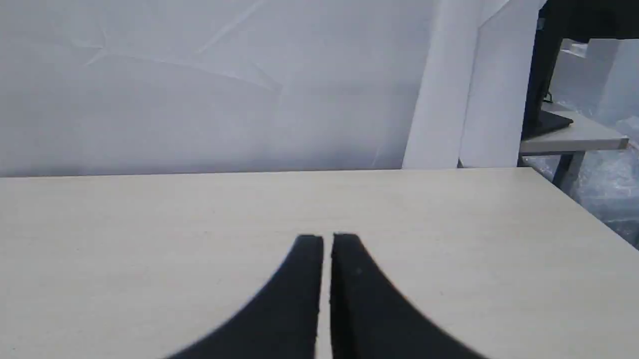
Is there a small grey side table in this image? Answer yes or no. yes
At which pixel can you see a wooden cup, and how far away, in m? no wooden cup visible
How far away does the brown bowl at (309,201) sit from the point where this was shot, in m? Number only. not visible
